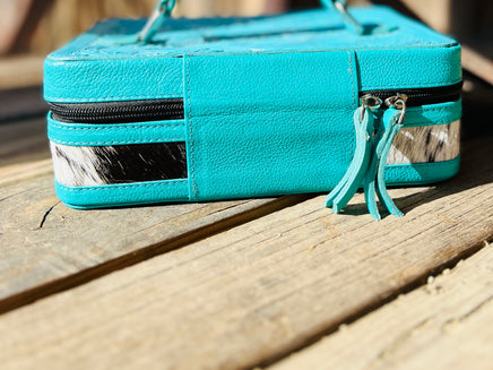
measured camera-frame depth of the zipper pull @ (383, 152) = 50.0 centimetres
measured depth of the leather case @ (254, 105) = 50.1 centimetres
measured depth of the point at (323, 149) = 51.1 centimetres
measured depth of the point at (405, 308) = 42.1 centimetres
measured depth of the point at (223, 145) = 50.4 centimetres
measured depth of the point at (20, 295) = 42.8 centimetres
